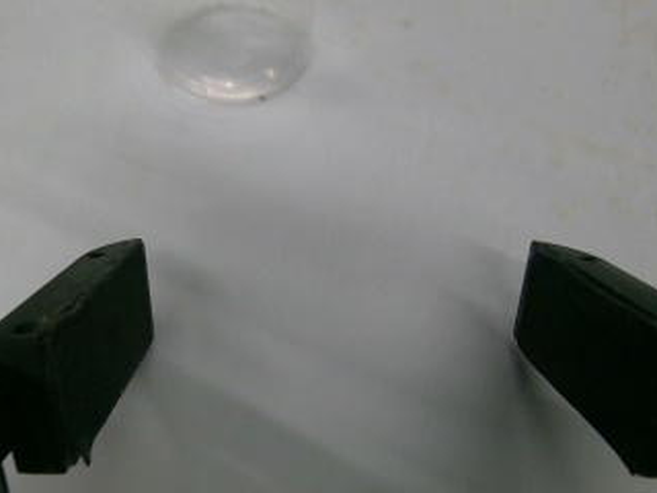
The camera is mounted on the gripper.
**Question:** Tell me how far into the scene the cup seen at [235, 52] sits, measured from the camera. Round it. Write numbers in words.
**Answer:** Fourteen centimetres.

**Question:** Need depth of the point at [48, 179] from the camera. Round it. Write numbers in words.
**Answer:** Eleven centimetres.

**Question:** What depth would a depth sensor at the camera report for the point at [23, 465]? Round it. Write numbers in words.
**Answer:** Six centimetres.

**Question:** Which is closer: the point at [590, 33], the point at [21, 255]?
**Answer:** The point at [21, 255].

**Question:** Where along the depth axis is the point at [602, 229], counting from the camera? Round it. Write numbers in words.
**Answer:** Twelve centimetres.

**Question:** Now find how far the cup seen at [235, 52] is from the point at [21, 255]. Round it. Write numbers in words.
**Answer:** Nine centimetres.

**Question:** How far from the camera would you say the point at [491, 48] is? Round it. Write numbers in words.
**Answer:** Fifteen centimetres.

